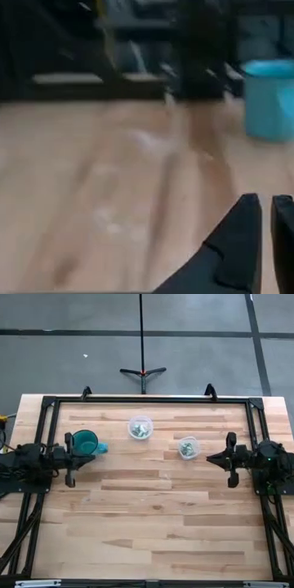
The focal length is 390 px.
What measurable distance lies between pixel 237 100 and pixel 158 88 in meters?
0.15

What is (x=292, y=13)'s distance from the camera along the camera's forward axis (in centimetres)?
113.8

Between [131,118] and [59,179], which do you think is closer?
[59,179]

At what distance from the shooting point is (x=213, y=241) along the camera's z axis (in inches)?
2.93

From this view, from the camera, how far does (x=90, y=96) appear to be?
0.77 metres

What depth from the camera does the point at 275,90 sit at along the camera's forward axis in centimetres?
48.9

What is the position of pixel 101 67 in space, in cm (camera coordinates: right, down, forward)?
(-8.2, -15.1, 77.8)

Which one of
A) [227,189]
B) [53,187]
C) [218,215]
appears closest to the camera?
[218,215]

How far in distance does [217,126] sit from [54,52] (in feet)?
1.25

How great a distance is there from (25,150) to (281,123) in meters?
0.35

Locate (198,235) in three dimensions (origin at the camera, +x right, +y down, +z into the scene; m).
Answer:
(0.049, 0.084, 0.366)

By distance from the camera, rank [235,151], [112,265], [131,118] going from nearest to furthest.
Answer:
[112,265] → [235,151] → [131,118]

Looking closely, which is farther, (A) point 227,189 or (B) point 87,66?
(B) point 87,66

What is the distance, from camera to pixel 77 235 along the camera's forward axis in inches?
15.38

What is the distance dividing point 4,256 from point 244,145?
0.32m

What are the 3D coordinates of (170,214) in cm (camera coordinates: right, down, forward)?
(2.6, 6.9, 40.2)

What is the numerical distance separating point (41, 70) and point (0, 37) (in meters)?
0.10

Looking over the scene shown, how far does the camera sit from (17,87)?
0.80 m

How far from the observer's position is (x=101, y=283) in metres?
0.33

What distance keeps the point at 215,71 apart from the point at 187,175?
0.30 m

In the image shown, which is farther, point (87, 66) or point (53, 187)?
point (87, 66)

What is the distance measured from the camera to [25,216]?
1.408 ft

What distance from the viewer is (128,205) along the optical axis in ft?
1.40
